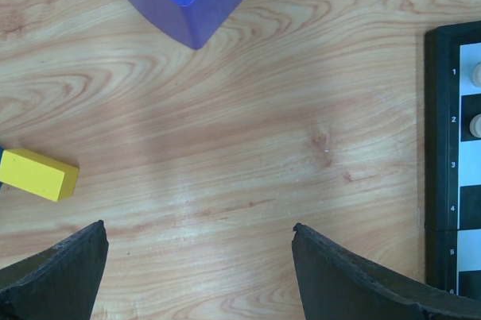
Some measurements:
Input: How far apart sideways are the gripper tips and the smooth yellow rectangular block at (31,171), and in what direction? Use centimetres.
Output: 12.6 centimetres left
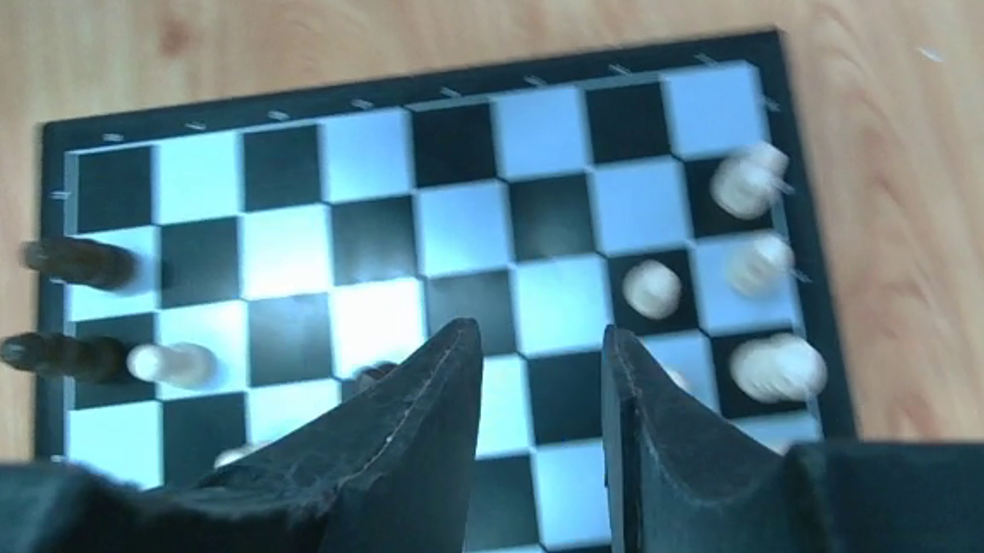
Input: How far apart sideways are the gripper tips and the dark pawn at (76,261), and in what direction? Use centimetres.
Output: 15.6 centimetres left
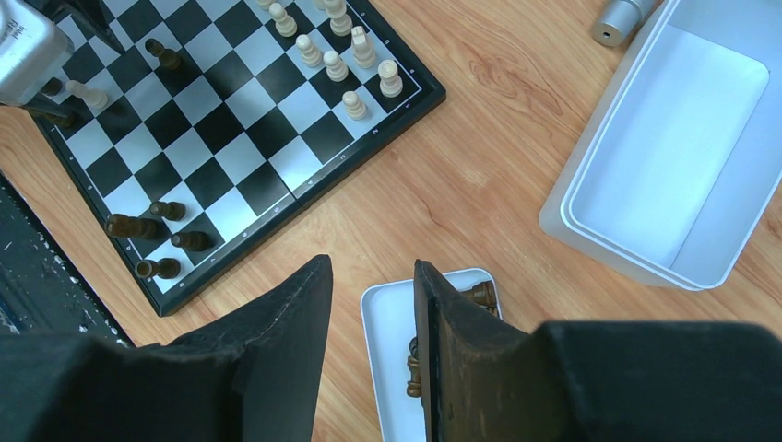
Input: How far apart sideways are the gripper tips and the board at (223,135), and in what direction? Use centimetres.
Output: 12.6 centimetres left
